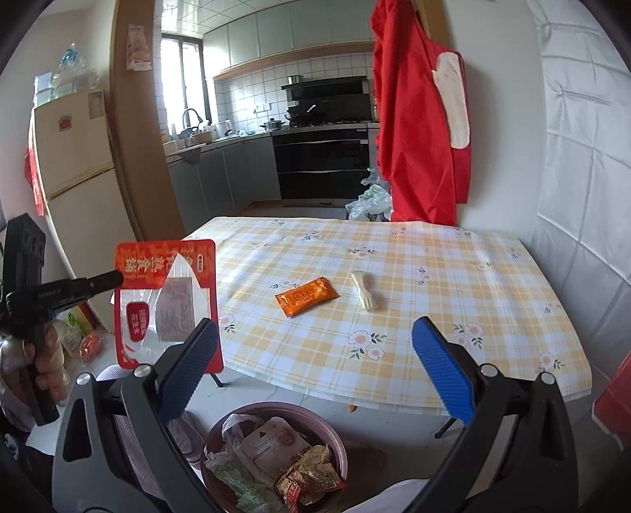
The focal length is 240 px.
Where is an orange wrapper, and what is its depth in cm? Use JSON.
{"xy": [294, 302], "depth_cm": 48.0}
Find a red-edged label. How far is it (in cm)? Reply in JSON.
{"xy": [137, 310], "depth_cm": 20.1}
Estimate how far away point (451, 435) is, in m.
0.530
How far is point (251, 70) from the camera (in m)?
2.203
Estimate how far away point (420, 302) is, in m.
0.449
